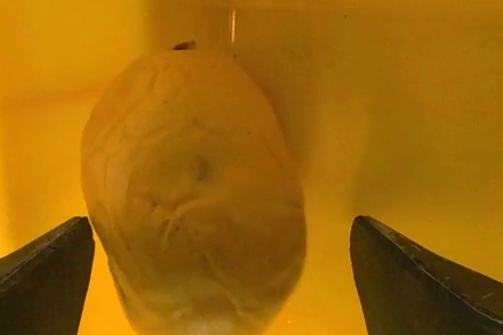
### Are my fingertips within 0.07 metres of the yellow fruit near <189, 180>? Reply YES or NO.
YES

